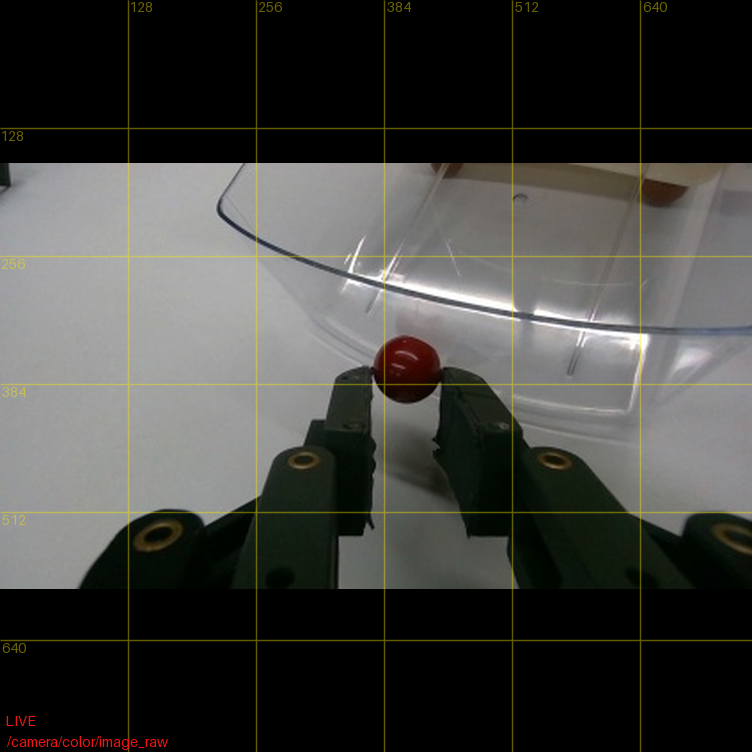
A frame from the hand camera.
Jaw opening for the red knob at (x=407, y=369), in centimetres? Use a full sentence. The red knob at (x=407, y=369) is approximately 1.7 cm in width.
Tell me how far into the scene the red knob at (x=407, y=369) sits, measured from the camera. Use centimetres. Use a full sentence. From the viewpoint of this photo, the red knob at (x=407, y=369) is 9.3 cm away.
